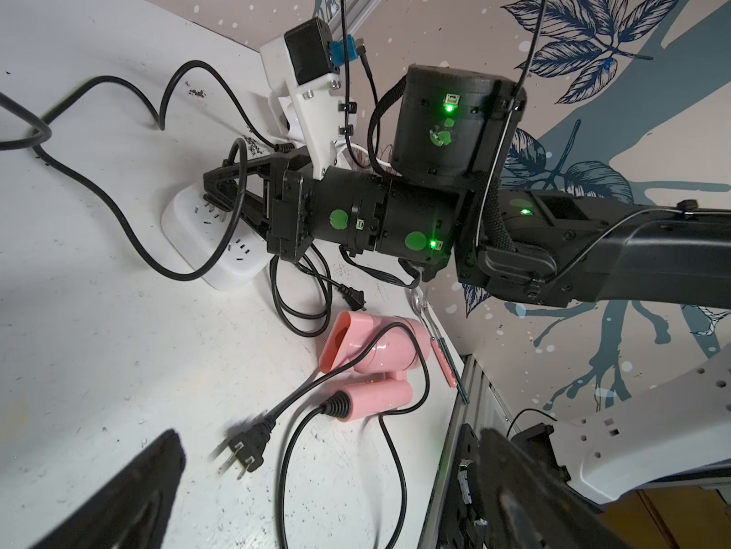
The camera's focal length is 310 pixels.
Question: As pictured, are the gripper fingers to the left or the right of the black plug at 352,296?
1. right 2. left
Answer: 2

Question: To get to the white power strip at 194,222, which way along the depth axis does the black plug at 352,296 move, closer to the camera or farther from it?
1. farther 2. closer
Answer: 2

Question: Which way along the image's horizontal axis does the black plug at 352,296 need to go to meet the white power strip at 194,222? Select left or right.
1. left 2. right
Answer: 1

